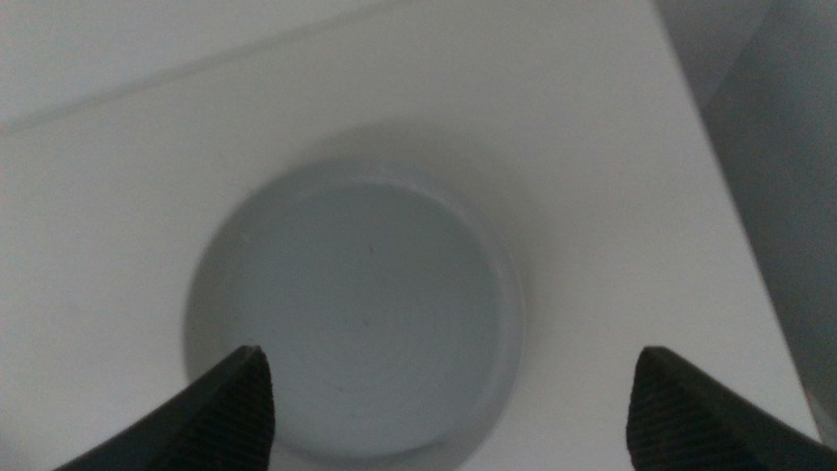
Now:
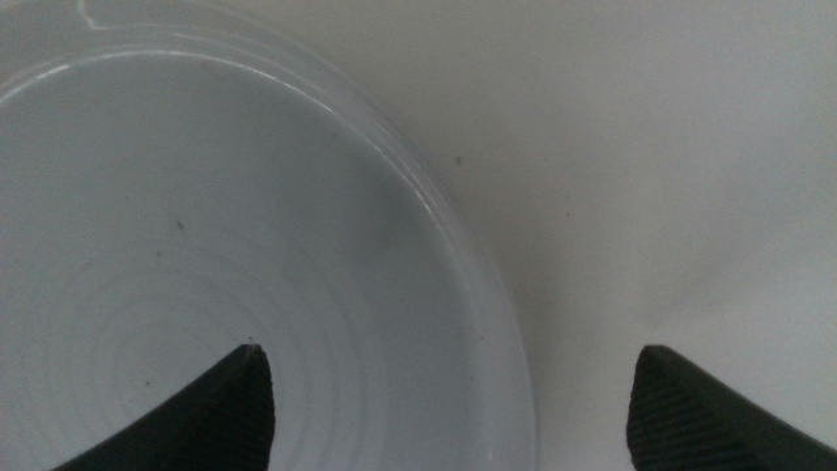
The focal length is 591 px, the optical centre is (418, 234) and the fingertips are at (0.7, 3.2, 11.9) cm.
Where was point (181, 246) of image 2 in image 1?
[370, 259]
